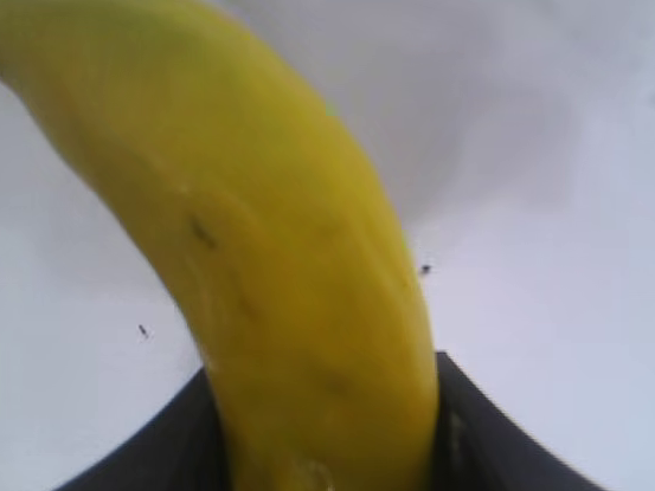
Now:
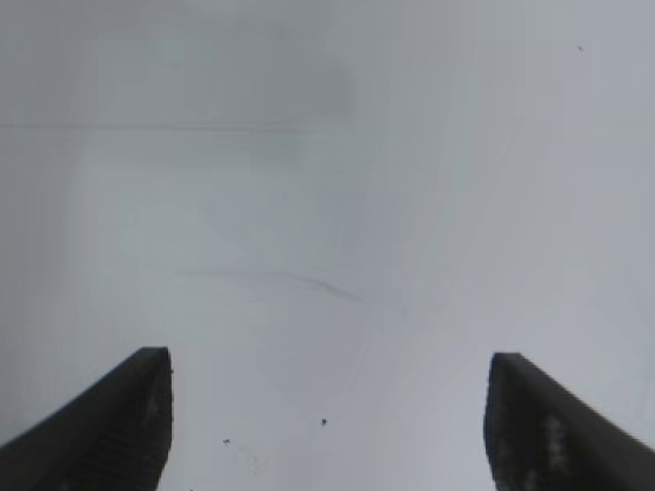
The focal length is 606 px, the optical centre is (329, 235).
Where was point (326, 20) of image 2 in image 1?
out of view
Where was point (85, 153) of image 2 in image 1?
out of view
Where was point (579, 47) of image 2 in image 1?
out of view
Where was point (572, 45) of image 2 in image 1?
out of view
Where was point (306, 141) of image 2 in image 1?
out of view
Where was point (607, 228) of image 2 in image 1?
out of view
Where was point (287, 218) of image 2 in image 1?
out of view
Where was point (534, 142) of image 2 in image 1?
out of view
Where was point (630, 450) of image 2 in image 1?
on the gripper
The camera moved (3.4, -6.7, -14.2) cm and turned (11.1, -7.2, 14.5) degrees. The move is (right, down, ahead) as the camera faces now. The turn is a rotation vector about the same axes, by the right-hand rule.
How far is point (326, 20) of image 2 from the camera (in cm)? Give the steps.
In image 1: out of view, so can't triangulate
Estimated depth ≈ 28.6 cm
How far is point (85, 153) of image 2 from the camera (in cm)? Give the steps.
In image 1: out of view, so can't triangulate
Estimated depth ≈ 29.1 cm
